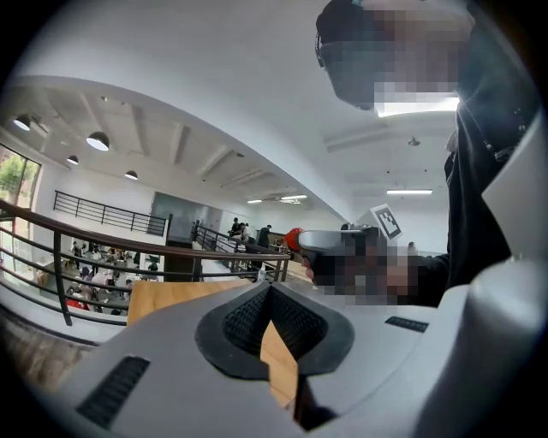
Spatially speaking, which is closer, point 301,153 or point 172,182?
point 301,153

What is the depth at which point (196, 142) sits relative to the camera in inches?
134.60

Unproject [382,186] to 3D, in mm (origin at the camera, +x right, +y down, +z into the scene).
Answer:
(3488, -1063, 3314)

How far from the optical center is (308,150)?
2.136m

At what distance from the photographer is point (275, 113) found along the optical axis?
1558 mm

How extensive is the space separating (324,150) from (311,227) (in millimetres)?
3416

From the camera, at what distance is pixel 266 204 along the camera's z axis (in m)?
7.104

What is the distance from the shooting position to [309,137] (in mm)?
2138

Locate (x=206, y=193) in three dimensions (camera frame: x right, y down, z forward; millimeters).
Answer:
(-3200, -1312, 5918)

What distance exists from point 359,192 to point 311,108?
341.8cm

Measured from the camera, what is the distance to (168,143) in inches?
130.51

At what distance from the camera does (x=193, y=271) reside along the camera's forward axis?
39.57 inches

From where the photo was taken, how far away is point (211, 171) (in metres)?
5.031

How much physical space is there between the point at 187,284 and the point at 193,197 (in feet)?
19.064

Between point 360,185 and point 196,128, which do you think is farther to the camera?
point 360,185

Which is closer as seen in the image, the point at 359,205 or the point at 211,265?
the point at 211,265

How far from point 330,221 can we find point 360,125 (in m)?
3.631

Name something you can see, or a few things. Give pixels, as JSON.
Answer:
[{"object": "strawberry", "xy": [293, 240]}]
